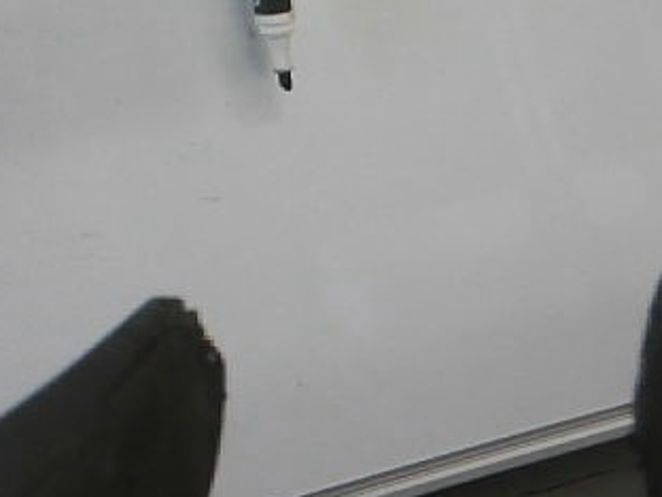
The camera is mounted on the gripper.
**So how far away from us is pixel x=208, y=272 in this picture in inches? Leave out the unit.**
17.2

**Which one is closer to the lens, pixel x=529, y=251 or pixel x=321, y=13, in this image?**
pixel x=321, y=13

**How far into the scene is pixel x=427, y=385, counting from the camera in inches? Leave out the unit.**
19.0

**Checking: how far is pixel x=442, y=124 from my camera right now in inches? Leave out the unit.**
16.6

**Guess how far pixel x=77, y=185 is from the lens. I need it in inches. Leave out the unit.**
16.1

